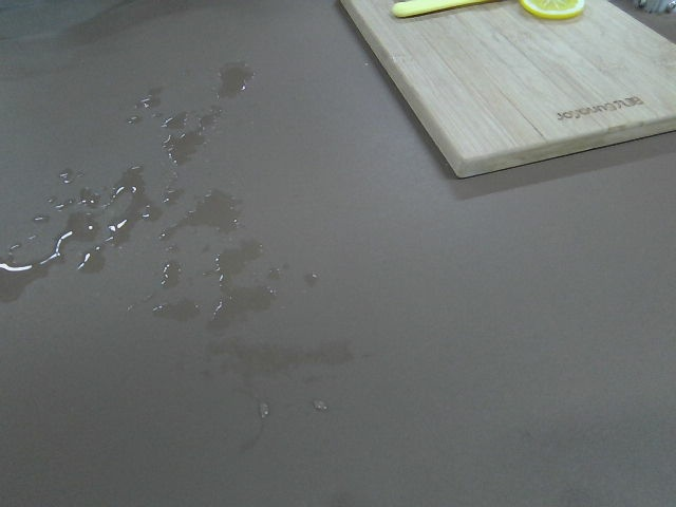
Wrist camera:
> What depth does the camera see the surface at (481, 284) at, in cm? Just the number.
28.3
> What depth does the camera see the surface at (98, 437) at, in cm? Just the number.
23.4
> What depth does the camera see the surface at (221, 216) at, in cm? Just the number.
33.0
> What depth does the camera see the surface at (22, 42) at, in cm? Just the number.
51.9
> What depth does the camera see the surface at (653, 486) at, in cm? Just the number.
20.9
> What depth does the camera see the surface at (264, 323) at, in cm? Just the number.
27.2
